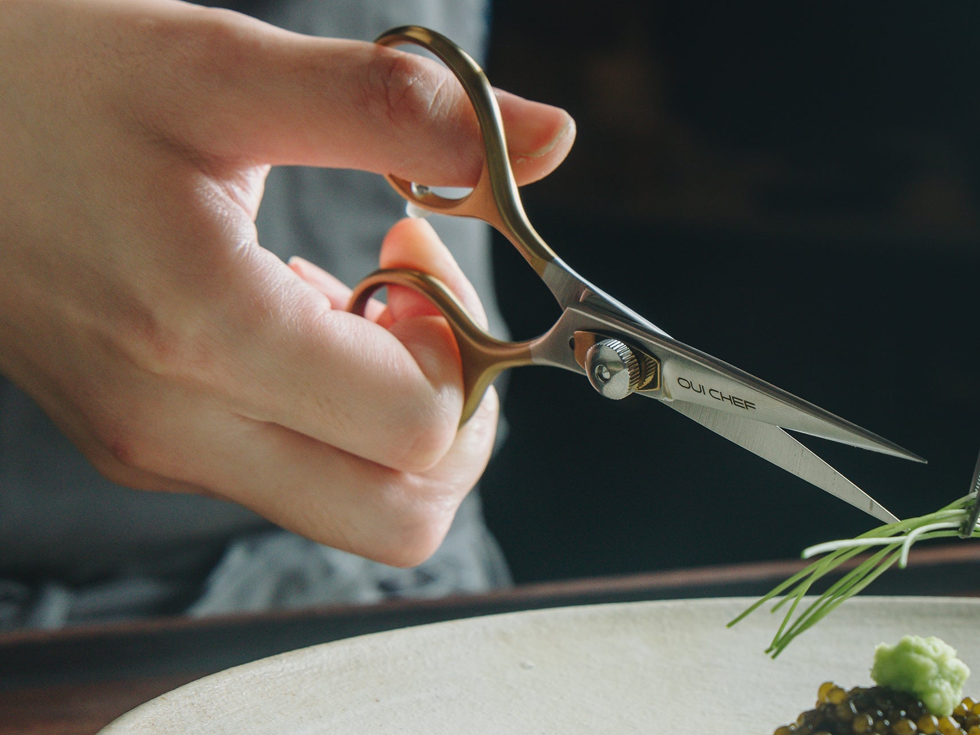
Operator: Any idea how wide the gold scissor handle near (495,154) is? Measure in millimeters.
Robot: approx. 23 mm
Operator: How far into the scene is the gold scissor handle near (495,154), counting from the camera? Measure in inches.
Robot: approx. 9.5 in
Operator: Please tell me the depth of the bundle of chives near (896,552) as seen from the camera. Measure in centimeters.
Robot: approx. 22.1 cm
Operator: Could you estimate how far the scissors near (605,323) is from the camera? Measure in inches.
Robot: approx. 9.2 in
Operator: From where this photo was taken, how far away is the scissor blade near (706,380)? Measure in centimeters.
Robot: approx. 22.2 cm
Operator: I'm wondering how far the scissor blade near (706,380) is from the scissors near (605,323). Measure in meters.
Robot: approx. 0.023 m
